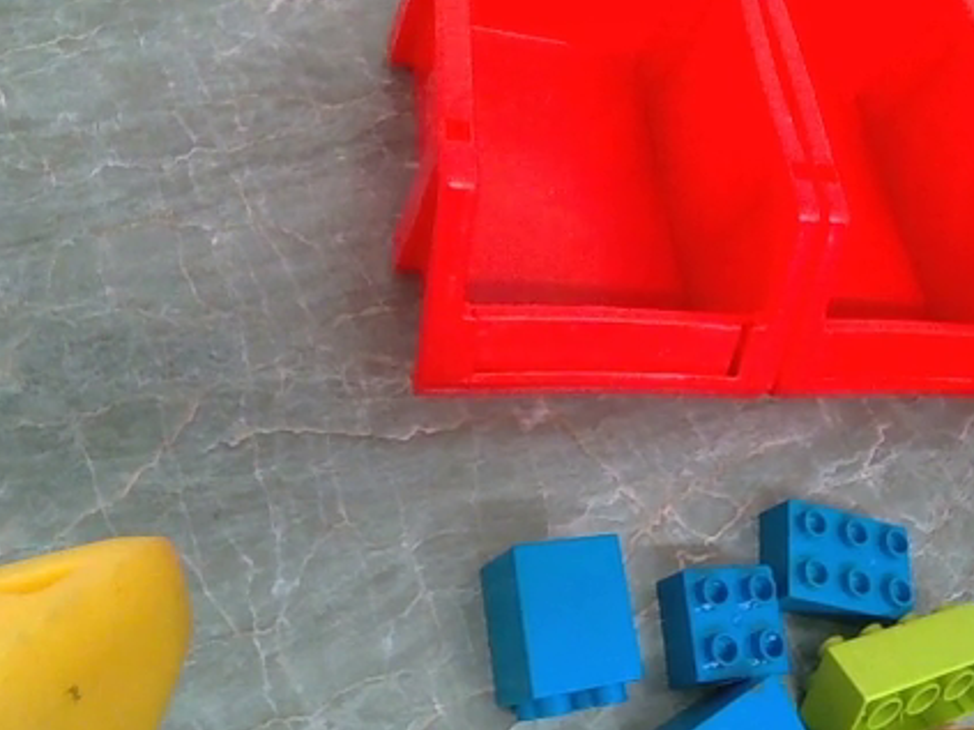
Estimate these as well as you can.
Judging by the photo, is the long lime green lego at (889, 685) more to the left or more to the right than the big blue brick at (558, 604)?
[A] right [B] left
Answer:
[A] right
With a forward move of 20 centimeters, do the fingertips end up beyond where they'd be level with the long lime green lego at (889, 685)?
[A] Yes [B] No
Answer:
[A] Yes
